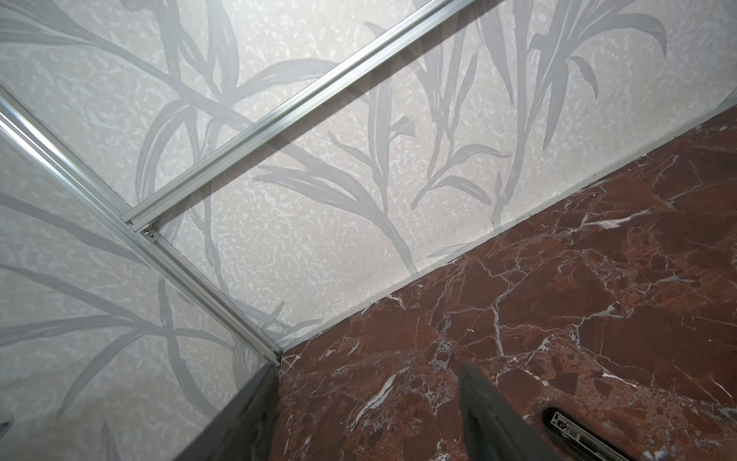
distance camera to pixel column 609, row 441: 25.5 cm
distance camera to pixel column 493, row 225: 56.9 cm
distance camera to pixel column 296, row 423: 44.9 cm
distance camera to pixel column 368, row 153: 47.8 cm
distance camera to pixel column 642, row 316: 31.4 cm
distance camera to pixel column 117, row 365: 36.9 cm
pixel column 493, row 225 ↔ pixel column 429, row 440 distance: 40.4 cm
